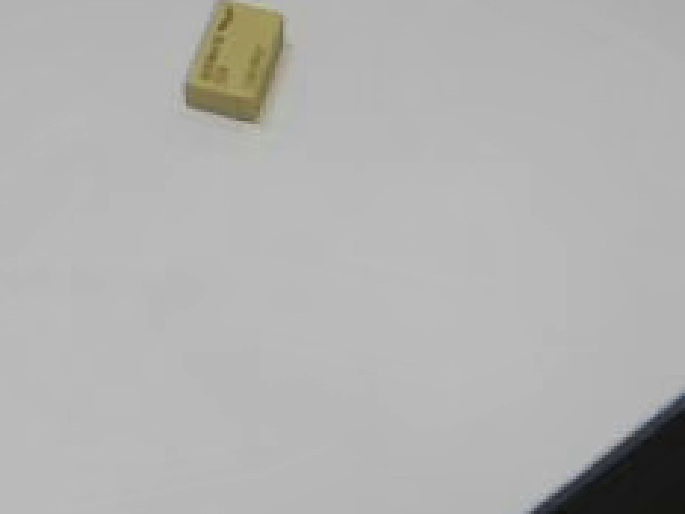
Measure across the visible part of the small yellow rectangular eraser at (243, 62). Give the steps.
Real size ≈ 2.1 cm
Edges: (200, 48), (273, 72)
Size in pixels = √((273 - 200)² + (72 - 48)²) = 77 px
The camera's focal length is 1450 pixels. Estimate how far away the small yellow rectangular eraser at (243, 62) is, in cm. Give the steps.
Distance = focal length · real size / size in pixels = 1450 · 2.1 / 77 = 39.5 cm
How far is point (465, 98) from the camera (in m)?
0.409
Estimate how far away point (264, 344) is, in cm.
37.0
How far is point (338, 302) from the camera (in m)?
0.376
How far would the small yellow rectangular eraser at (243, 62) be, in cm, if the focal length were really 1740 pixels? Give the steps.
Distance = focal length · real size / size in pixels = 1740 · 2.1 / 77 = 47.5 cm
